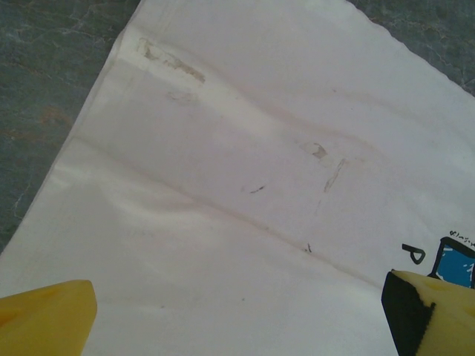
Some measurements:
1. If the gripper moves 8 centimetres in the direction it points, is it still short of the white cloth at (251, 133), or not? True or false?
True.
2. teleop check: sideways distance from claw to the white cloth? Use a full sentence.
Seen from the wrist camera, the white cloth is offset from the fingertips by 1.0 centimetres to the right.
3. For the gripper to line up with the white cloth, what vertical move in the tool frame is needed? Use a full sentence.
In gripper coordinates, the vertical delta from the gripper's pointing axis to the white cloth is 0.7 centimetres up.
